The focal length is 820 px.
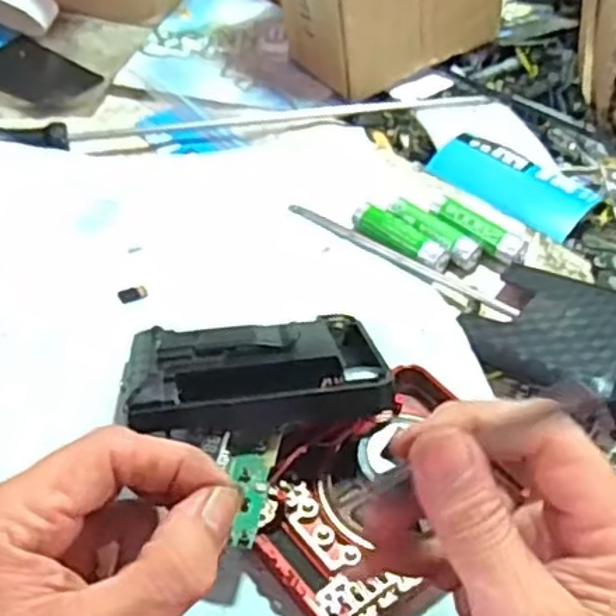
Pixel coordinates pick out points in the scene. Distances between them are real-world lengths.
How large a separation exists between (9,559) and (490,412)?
0.478 feet

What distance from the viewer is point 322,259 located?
1.594ft

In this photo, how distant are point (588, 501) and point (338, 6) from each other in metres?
0.401

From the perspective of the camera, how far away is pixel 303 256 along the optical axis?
489mm

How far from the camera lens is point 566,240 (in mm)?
497

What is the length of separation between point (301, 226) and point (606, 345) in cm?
19.7

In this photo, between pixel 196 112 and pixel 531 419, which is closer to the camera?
pixel 531 419

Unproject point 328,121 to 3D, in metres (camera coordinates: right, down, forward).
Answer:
(0.015, -0.132, 0.581)

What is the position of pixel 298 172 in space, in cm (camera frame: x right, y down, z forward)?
(-0.5, -8.9, 54.4)

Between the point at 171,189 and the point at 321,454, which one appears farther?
the point at 171,189

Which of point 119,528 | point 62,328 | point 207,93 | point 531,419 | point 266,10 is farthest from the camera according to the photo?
point 266,10

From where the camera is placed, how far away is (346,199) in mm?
521

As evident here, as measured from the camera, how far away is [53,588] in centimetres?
24.5

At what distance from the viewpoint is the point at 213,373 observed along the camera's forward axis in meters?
0.366

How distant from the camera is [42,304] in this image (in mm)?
443

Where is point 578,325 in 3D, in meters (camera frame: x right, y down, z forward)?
(0.141, 0.009, 0.420)

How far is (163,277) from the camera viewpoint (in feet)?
1.555

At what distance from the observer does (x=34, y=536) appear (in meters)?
0.242

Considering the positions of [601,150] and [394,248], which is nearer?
[394,248]

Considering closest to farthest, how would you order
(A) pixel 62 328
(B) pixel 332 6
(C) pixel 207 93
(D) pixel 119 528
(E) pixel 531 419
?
(E) pixel 531 419 → (D) pixel 119 528 → (A) pixel 62 328 → (B) pixel 332 6 → (C) pixel 207 93

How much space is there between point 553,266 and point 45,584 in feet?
1.107

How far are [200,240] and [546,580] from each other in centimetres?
32.1

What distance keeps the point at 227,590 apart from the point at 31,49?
0.480 m
